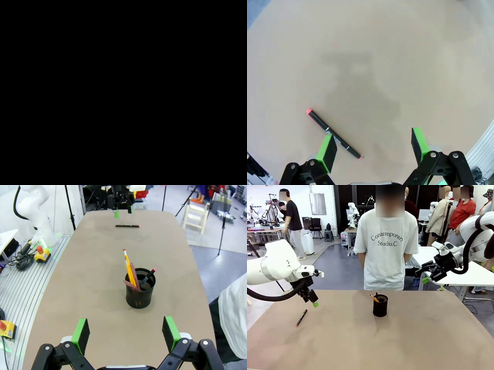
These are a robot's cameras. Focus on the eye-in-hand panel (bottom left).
Operator: please estimate depth for the reddish-pink pen at 134,275
Report lengths in mm. Digits only.
Robot: 370
Operator: How much distance separates the camera from the yellow pencil at 128,268? Report lengths in mm. Digits only.
Robot: 386
Operator: Let me check the distance from the reddish-pink pen at 134,275 to the spot at 83,274. Report lengths in mm. Digits only.
Robot: 238
Operator: Let me know the depth of the spot at 39,326. Report lengths in mm. Digits only.
Robot: 393
Operator: How far does the camera sit from the spot at 236,232? Report lengths in mm. Digits only.
Robot: 2553
Operator: I need to know which is nearer the camera, the spot at 204,201 or the spot at 23,212.
Robot: spot at 23,212
